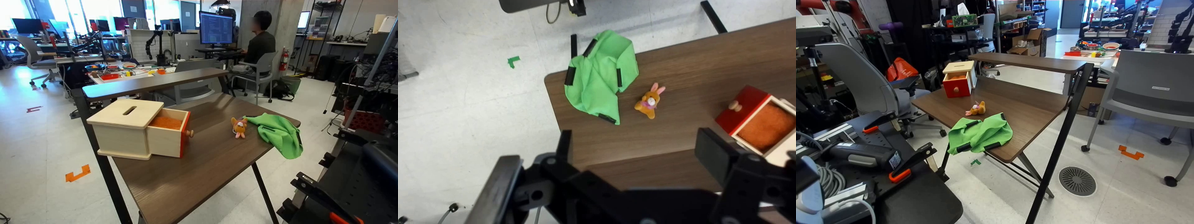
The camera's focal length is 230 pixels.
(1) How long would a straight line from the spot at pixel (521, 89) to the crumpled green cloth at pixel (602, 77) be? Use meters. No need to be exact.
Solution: about 1.0 m
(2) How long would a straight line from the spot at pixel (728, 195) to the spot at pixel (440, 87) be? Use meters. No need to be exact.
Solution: about 1.7 m
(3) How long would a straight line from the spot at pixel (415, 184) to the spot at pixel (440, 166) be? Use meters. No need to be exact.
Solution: about 0.3 m
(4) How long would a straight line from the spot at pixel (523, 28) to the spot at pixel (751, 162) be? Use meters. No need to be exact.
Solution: about 1.4 m
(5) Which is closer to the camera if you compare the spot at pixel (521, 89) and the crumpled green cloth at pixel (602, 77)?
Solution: the crumpled green cloth at pixel (602, 77)
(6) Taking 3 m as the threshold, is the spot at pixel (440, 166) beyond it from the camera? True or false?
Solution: false
